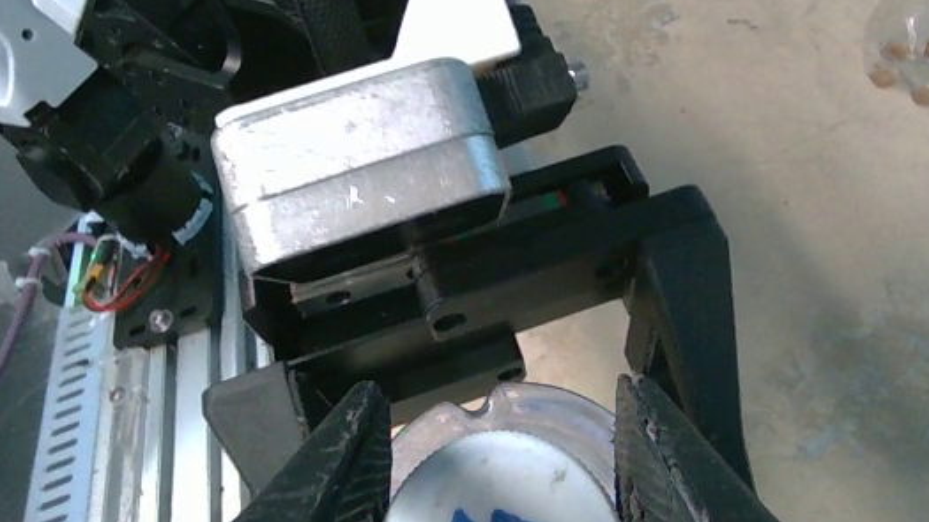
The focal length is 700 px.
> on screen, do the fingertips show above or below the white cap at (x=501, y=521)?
In the photo, the fingertips are above the white cap at (x=501, y=521).
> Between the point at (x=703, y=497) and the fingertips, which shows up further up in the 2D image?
In the 2D image, the fingertips appear further up.
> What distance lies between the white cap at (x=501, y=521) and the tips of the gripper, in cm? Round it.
The white cap at (x=501, y=521) is located 2 cm from the end effector's fingertips.
